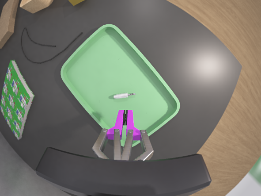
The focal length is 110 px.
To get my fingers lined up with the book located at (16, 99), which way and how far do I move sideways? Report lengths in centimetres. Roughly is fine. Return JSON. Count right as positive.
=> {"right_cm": -33}
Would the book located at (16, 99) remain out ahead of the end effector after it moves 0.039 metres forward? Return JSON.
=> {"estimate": false}
